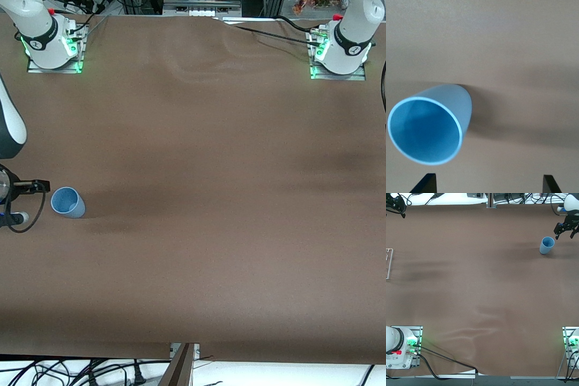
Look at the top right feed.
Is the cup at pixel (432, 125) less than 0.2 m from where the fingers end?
Yes.
